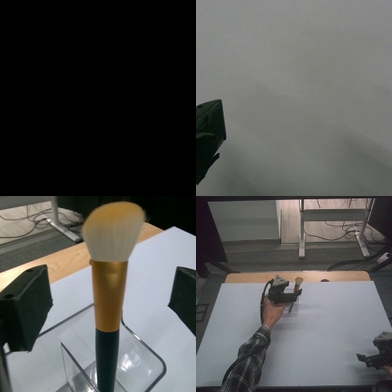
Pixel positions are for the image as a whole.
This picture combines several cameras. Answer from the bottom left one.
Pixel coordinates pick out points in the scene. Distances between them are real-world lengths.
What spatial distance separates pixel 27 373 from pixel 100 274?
0.347ft

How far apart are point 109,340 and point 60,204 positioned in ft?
6.859

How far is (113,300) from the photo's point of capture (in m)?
0.104

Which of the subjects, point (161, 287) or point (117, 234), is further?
point (161, 287)

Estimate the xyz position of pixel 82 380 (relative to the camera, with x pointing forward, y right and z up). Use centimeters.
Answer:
(12.1, -1.1, -6.0)

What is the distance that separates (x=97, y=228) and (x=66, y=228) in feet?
6.137

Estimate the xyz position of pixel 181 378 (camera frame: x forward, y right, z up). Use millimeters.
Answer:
(193, 92, -93)

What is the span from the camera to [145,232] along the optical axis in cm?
47.8

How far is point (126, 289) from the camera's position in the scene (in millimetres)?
288

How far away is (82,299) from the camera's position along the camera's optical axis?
267mm

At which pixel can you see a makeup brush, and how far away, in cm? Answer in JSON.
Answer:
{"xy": [108, 297], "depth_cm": 10.5}

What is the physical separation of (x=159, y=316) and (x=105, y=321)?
16.3 centimetres

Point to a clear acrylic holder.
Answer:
(144, 355)

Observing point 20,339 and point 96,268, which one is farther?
point 96,268

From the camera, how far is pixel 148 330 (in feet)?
0.770

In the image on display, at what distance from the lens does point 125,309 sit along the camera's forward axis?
257 mm

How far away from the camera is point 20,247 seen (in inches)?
61.04

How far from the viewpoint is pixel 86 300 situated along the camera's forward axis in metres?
0.266

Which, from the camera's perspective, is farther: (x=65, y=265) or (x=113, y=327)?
(x=65, y=265)
